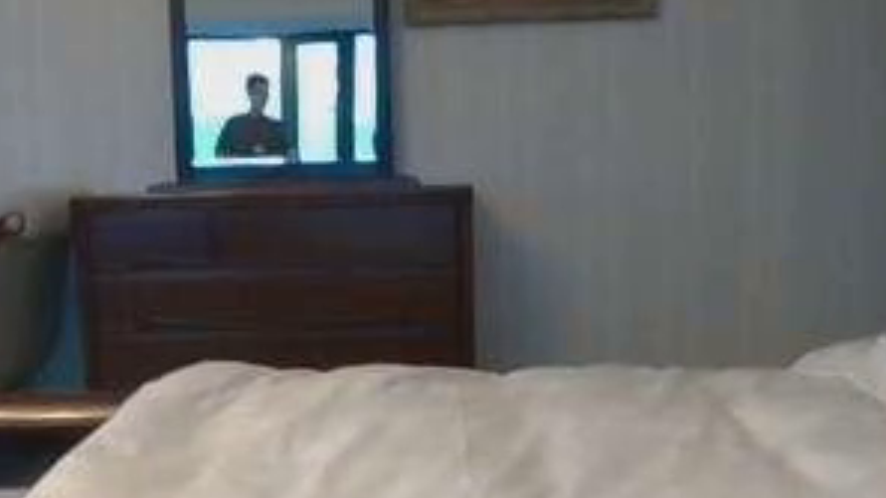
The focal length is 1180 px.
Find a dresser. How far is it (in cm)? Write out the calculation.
Location: (287, 275)
Endpoints: (83, 295), (470, 268)
Size in pixels = √((470 - 83)² + (295 - 268)²) = 388 px
Physical size ≈ 111.6 cm
Depth = focal length × physical size / size in pixels = 1180 × 111.6 / 388 = 339.4 cm
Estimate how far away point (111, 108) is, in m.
3.81
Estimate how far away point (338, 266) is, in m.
3.36
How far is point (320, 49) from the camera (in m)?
3.73
